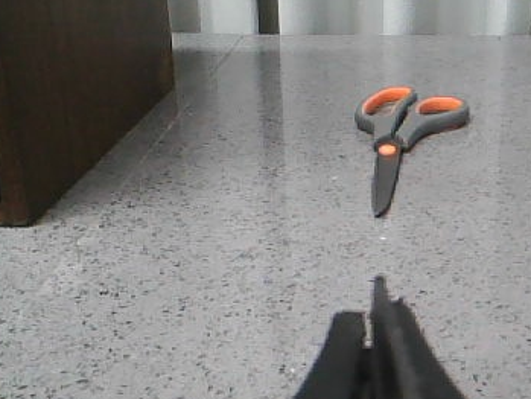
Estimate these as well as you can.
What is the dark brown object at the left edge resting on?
The speckled grey surface

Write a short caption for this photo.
Scissors on a speckled grey surface

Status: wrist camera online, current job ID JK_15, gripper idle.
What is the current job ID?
JK_15

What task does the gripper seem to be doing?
Possibly reaching for the scissors

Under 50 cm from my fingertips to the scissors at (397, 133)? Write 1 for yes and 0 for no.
1

